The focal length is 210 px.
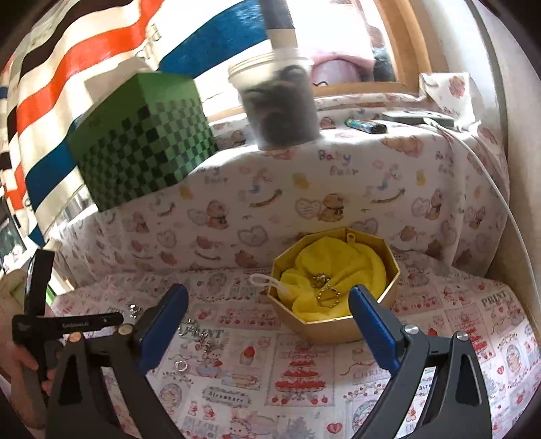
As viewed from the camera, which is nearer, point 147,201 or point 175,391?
point 175,391

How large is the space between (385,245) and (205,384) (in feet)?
0.71

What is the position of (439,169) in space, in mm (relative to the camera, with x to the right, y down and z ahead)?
(183, -63, 161)

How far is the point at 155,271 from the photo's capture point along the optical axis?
1.036 ft

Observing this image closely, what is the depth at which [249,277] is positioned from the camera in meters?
0.26

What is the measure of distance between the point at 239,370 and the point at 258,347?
30 millimetres

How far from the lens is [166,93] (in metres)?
0.18

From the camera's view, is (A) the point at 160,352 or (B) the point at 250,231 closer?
(A) the point at 160,352

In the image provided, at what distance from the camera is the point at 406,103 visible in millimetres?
217

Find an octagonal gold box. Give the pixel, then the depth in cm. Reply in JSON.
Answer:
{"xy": [338, 329], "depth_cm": 14.0}

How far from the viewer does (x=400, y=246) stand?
0.737 feet

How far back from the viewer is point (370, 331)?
0.08 meters

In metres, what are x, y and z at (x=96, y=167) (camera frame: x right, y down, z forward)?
(-0.226, -0.079, 0.192)

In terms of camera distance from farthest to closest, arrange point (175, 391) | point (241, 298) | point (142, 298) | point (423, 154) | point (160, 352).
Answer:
1. point (142, 298)
2. point (241, 298)
3. point (423, 154)
4. point (175, 391)
5. point (160, 352)

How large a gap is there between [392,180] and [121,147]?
29.1 centimetres

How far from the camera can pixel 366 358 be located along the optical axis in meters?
0.13

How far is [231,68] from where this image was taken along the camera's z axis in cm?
16.2

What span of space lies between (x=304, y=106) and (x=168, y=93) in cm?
15.3
